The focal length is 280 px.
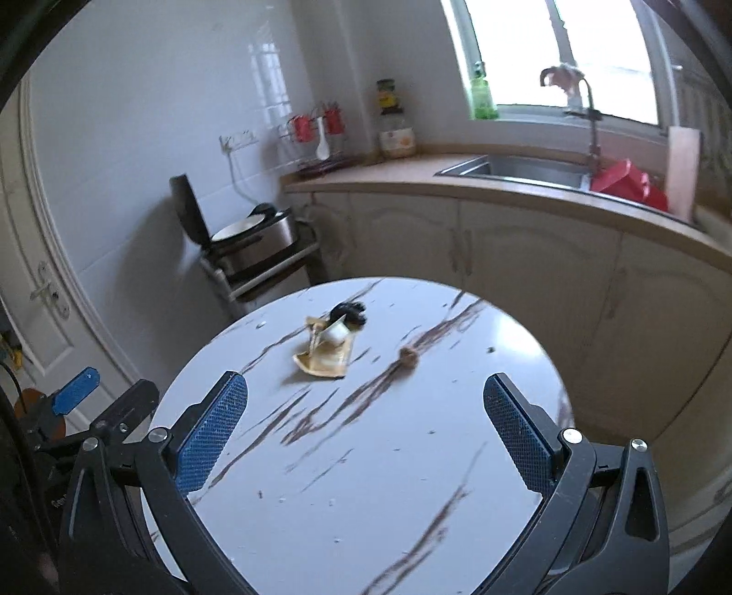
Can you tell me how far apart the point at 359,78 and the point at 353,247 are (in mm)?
802

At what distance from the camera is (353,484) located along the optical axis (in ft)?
0.707

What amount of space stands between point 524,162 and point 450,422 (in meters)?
0.961

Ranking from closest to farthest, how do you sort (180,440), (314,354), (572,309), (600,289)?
(180,440)
(314,354)
(600,289)
(572,309)

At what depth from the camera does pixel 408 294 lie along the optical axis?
17.41 inches

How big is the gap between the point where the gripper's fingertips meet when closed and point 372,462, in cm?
16.1

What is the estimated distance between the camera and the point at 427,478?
0.207 metres

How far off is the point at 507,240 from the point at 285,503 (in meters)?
0.665

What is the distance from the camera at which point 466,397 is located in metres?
0.267

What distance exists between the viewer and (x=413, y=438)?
0.245 m

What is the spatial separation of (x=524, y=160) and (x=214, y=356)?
109.9cm

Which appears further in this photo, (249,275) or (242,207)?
(242,207)

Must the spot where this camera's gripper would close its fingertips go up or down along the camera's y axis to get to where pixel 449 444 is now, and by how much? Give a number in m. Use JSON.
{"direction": "down", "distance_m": 0.105}

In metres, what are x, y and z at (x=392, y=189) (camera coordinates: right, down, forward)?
(0.089, -0.301, 0.764)

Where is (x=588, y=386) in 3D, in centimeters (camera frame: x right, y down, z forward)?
(66.4, 26.8, 59.2)

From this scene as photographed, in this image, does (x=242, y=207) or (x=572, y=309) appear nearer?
(x=572, y=309)

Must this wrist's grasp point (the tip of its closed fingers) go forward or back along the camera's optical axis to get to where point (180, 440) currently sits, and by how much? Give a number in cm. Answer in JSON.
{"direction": "back", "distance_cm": 6.8}

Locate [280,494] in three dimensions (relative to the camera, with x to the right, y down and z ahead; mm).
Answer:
(-79, 194, 215)

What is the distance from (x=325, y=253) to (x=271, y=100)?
76.6cm

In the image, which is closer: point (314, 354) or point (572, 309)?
point (314, 354)

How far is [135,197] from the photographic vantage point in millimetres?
759

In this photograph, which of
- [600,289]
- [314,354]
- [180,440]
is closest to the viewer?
[180,440]

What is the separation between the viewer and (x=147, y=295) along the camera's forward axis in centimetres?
88.0

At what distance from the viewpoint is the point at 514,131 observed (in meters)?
0.842

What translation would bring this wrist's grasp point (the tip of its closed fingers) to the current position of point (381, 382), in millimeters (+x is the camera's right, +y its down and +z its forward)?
(22, 65, 184)

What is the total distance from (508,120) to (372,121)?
609 millimetres

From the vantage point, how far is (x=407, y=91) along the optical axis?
101.8 centimetres
